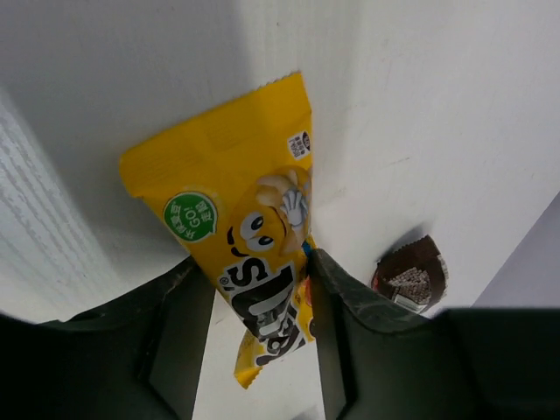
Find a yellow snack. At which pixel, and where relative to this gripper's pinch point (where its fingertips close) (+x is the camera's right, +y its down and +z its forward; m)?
(255, 227), offset (-0.001, -0.012, -0.037)

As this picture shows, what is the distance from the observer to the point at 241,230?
112 mm

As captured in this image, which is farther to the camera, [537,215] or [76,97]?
[537,215]

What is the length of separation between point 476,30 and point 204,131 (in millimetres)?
125

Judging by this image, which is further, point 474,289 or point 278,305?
point 474,289

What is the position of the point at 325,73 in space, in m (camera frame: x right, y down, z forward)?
(0.018, -0.050, 0.122)

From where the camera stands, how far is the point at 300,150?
0.379 ft

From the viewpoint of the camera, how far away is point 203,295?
0.401 feet

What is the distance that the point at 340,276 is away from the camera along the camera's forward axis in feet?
0.34

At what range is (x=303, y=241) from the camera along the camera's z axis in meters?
0.13

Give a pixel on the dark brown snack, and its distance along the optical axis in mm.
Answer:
(411, 276), 229 mm

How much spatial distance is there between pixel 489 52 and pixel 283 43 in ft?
0.36

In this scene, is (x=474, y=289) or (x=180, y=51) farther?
(x=474, y=289)

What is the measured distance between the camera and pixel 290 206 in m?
0.12

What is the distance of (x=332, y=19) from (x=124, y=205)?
0.302 feet

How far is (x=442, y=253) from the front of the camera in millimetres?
301

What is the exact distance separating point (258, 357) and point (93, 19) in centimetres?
12.7

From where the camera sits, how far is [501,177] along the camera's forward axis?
256mm

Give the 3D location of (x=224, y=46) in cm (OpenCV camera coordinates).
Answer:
(-1.4, -4.8, 9.9)
